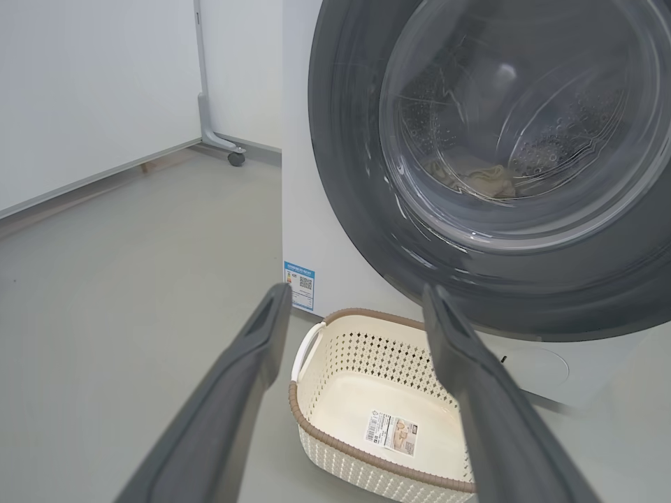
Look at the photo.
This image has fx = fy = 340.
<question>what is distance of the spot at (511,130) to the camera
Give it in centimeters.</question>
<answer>41.4 cm</answer>
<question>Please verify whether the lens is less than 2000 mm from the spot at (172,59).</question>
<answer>yes</answer>
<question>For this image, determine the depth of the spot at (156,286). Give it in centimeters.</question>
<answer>80.0 cm</answer>
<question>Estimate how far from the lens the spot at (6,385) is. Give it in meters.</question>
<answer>0.584 m</answer>
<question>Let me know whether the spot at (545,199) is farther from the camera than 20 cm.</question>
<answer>yes</answer>
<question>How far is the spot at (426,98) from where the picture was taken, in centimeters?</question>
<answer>43.4 cm</answer>
